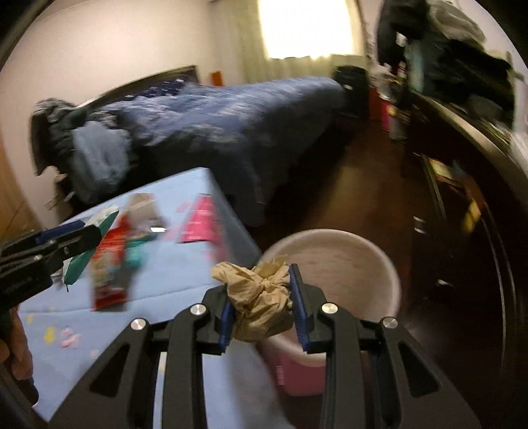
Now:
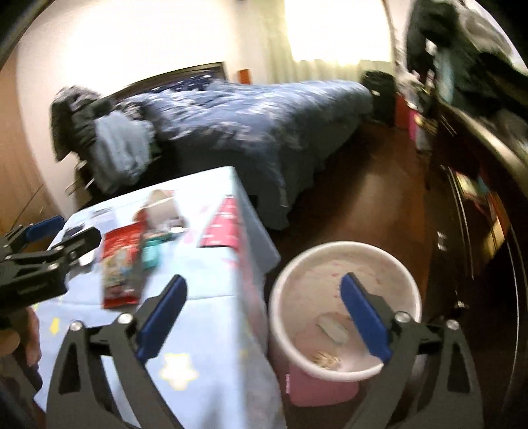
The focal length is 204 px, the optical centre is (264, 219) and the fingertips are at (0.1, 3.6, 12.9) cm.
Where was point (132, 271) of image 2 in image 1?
[120, 270]
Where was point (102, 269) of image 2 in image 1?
[91, 272]
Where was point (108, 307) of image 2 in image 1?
[98, 309]
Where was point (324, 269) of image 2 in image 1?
[302, 258]
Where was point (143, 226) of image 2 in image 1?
[126, 229]
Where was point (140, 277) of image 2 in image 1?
[125, 275]
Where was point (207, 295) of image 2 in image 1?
[191, 286]
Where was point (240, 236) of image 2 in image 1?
[218, 230]
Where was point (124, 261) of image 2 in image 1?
[111, 262]
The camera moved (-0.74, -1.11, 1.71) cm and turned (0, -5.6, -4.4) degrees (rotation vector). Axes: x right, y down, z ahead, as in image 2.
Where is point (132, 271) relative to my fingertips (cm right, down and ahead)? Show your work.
In image 1: (120, 270)
Lens distortion: too large to triangulate
Depth ≈ 18.8 cm
Right of the camera ≈ -14.8 cm
Down from the camera ≈ 5.9 cm
Offset = (right, down, depth) - fingertips = (-14.8, 5.9, 18.8) - (0.1, 3.6, 12.9) = (-14.9, 2.3, 5.9) cm
If I closed now, would that point be between the fingertips? no
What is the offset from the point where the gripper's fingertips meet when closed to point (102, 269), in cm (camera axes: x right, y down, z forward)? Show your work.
In image 1: (91, 272)
Lens distortion: too large to triangulate
Depth ≈ 18.9 cm
Right of the camera ≈ -20.4 cm
Down from the camera ≈ 6.3 cm
Offset = (right, down, depth) - fingertips = (-20.4, 6.3, 18.9) - (0.1, 3.6, 12.9) = (-20.5, 2.7, 6.0) cm
If I closed now, would that point be between the fingertips? no
